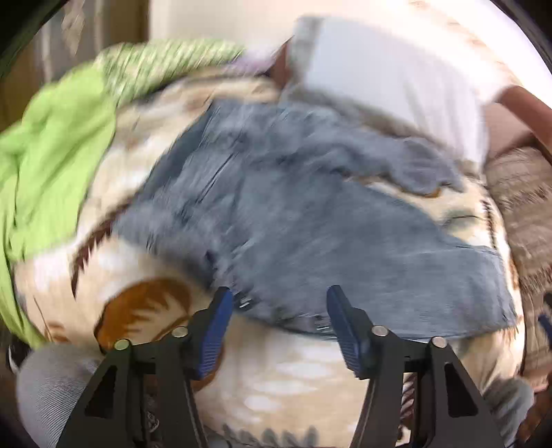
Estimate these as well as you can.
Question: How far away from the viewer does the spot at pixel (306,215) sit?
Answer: 255 millimeters

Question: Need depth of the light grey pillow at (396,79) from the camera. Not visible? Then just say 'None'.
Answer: 369 millimeters

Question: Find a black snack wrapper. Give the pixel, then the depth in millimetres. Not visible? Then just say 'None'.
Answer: None

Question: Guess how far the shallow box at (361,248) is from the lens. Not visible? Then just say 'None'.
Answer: None

